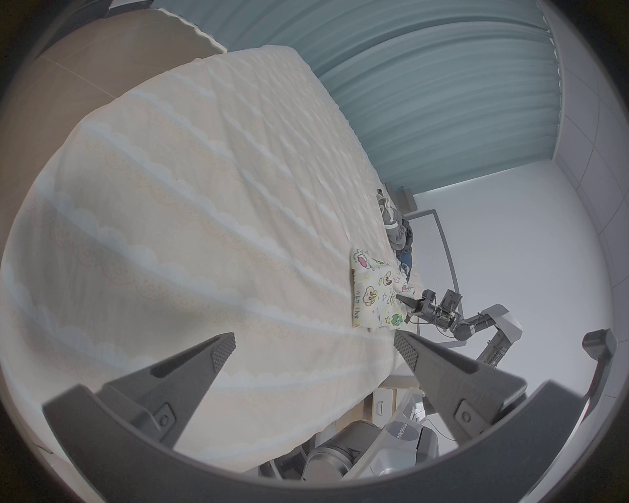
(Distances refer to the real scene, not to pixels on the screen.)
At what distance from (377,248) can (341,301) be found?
16.01 inches

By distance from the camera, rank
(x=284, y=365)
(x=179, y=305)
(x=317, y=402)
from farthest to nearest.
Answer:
(x=317, y=402)
(x=284, y=365)
(x=179, y=305)

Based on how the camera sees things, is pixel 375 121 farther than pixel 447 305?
Yes

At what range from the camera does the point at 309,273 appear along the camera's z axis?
0.270 meters

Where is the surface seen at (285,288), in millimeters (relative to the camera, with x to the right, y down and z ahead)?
(-37, 50, 220)

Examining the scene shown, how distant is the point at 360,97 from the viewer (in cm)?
103.6

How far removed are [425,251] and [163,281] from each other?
202.5 cm

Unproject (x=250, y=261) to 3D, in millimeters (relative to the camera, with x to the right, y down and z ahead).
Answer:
(-72, 12, 188)

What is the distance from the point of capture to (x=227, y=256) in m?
0.166

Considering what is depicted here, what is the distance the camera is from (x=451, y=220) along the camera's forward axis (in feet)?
5.155

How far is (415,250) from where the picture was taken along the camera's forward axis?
170.7 centimetres

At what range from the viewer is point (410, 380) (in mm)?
1148

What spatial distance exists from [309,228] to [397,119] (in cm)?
156.3

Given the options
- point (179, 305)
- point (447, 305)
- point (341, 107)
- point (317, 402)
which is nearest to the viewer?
point (179, 305)

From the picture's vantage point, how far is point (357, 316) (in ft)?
1.172

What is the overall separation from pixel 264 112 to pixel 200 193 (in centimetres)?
24.7

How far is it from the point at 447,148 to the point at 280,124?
6.188 ft

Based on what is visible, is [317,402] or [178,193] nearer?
[178,193]

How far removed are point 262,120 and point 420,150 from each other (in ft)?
5.855

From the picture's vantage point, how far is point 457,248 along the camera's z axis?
144.6 cm

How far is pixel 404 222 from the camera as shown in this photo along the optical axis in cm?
97.8

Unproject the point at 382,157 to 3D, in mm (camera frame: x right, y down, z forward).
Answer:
(708, -965, 1528)

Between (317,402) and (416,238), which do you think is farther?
(416,238)
